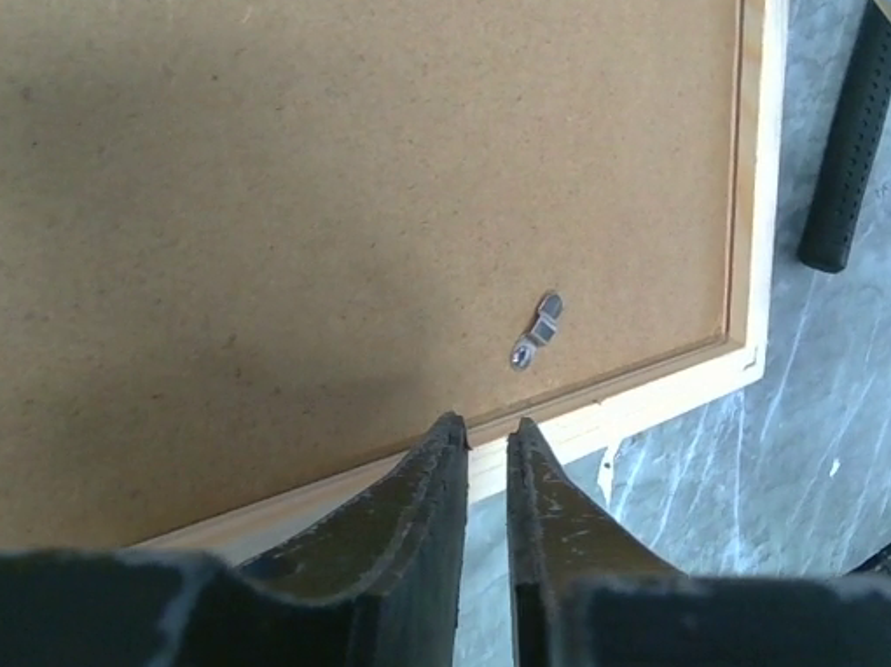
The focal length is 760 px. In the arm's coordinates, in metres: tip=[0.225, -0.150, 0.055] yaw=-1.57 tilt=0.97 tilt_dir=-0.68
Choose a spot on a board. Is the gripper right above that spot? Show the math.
Board: pixel (208, 163)
Spot straight below the gripper: (385, 393)
Gap right in the image ≈ -0.038 m
Gap up in the image ≈ 0.051 m
Image right, in the arm's axes = (cos(yaw), sin(yaw)) = (cos(-1.57), sin(-1.57)) = (0.001, -1.000)
Image up, in the arm's axes = (-sin(yaw), cos(yaw)) = (1.000, 0.001)
Move = gap right × image right + gap up × image up = -0.038 × (0.001, -1.000) + 0.051 × (1.000, 0.001) = (0.051, 0.038) m
Goal = tip + move = (0.225, -0.150) + (0.051, 0.038) = (0.276, -0.112) m
Distance to move = √(0.051² + 0.038²) = 0.064 m
Lined up (within 0.02 m)? 0.064 ≥ 0.02, so no
